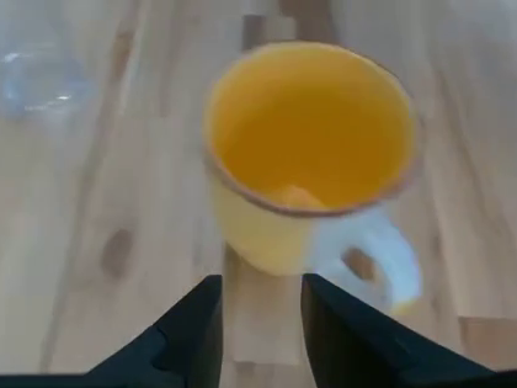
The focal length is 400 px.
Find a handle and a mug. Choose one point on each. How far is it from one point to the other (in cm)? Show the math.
Handle: pixel (367, 233), depth ~ 15.0 cm
Mug: pixel (310, 122), depth ~ 20.2 cm
Gap in the image plane ~ 5.6 cm
Depth gap = 20.2 - 15.0 = 5.2 cm
Total distance = sqrt(gap in the image plane**2 + depth gap**2) = sqrt(5.6**2 + 5.2**2) = 7.6 cm
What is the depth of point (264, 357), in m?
0.21
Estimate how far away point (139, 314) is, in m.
0.23
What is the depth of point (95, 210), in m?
0.26
